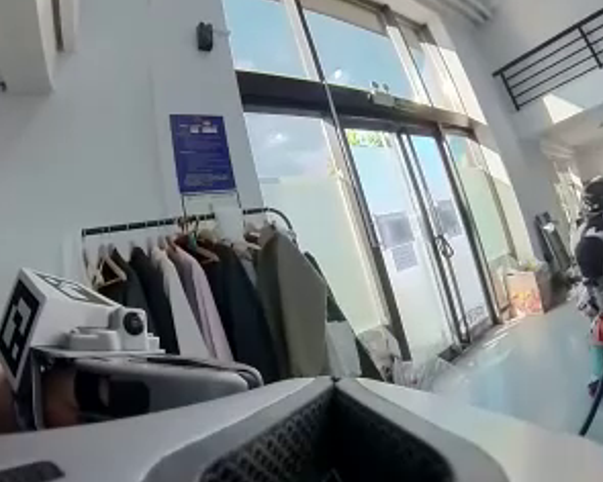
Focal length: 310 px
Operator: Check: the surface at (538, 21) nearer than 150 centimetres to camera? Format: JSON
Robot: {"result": false}
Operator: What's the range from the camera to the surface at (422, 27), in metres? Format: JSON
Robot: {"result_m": 4.226}
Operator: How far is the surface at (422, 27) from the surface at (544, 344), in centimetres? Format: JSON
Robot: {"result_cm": 490.7}
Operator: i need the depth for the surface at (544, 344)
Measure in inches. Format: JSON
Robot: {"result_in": 87.1}
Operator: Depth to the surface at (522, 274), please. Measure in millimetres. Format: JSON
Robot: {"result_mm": 3127}
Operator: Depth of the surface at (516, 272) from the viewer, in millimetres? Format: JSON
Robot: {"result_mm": 3193}
